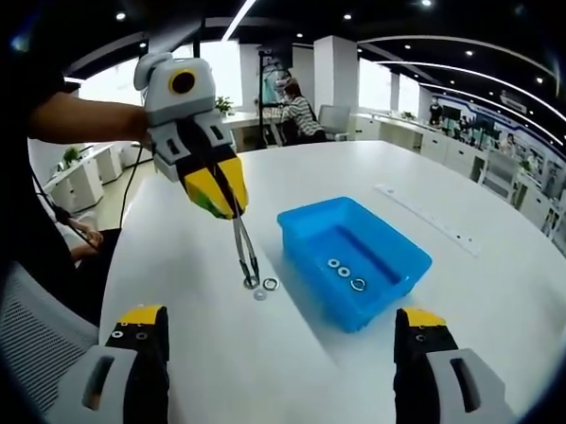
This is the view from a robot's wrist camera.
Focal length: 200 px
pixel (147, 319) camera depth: 0.08 m.
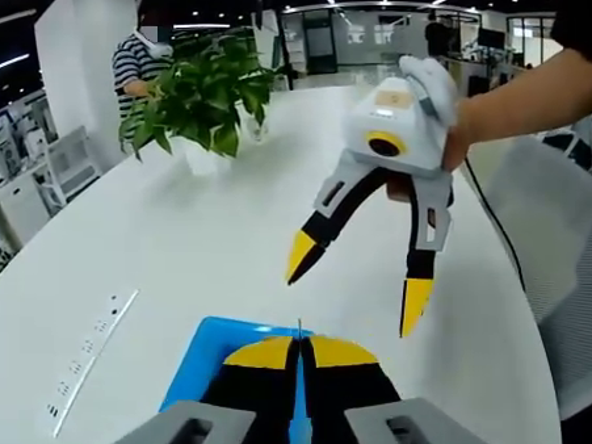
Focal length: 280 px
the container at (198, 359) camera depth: 0.25 m.
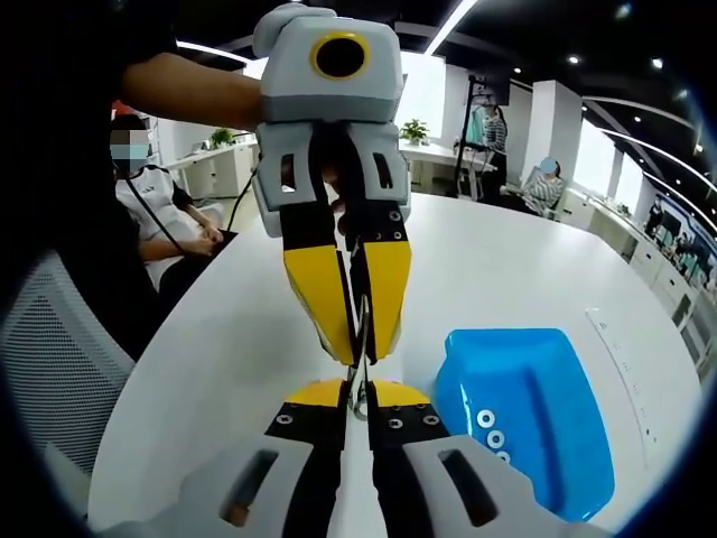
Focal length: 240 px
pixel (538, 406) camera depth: 0.14 m.
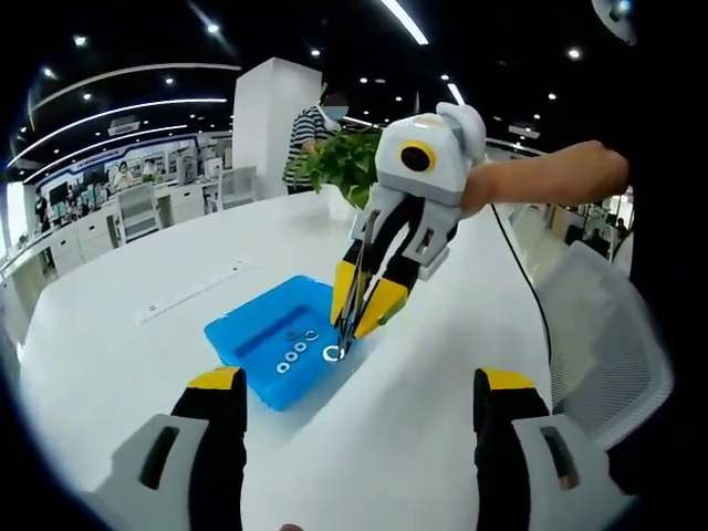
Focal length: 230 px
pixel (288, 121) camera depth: 2.79 m.
